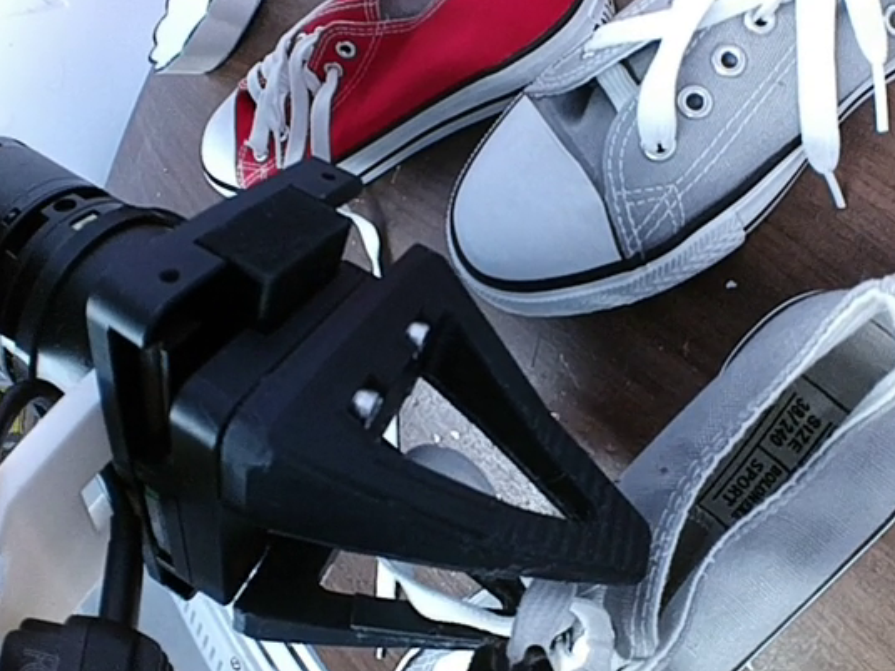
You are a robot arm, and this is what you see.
> Suppose the grey sneaker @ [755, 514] stays put and the gripper edges right from the camera's view. Does the gap between them shrink?
yes
> Would a student be correct in claiming the camera is closer to the grey sneaker than to the red shoe?
yes
> Scanning this image left to right, as in English, would you reach the grey sneaker after or before the centre?
after
> Does reaching the red shoe with the camera take a longer move than reaching the grey sneaker?
yes
